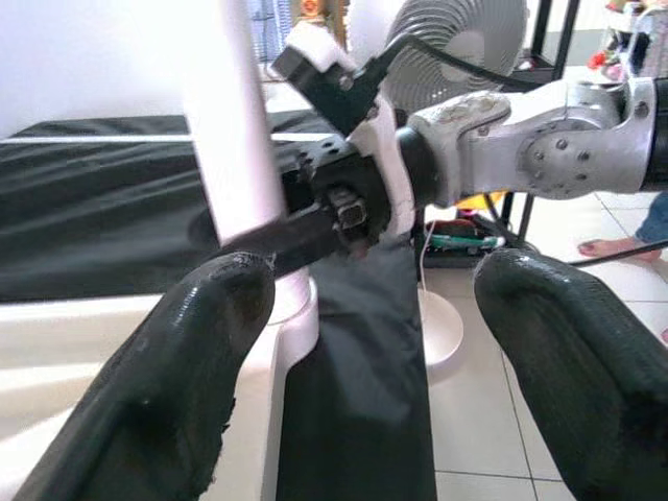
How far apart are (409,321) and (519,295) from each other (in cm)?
19.8

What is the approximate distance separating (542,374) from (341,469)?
155 millimetres

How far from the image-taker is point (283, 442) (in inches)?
8.40

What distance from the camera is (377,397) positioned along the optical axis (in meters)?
0.233

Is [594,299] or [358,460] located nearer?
[594,299]

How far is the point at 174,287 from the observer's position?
0.078m

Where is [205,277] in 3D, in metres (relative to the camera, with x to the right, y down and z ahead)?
(-0.025, 0.005, 0.080)

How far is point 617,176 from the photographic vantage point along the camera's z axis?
0.716 feet

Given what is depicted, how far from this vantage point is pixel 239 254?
0.094 metres

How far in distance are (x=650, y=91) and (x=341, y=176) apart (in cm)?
15.8

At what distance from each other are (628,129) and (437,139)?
9.3 centimetres

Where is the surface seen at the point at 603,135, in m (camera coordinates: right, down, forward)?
(0.134, -0.057, 0.212)

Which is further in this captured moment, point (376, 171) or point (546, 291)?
point (376, 171)

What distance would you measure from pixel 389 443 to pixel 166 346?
0.179 m

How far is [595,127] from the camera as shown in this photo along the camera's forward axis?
21.2cm

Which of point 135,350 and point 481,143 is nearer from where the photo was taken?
point 135,350

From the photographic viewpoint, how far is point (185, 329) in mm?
66

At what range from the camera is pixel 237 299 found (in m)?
0.082

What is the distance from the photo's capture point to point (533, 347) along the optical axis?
0.259 ft

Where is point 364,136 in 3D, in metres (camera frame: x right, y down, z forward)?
(0.013, -0.054, 0.202)

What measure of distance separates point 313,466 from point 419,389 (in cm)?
7.1
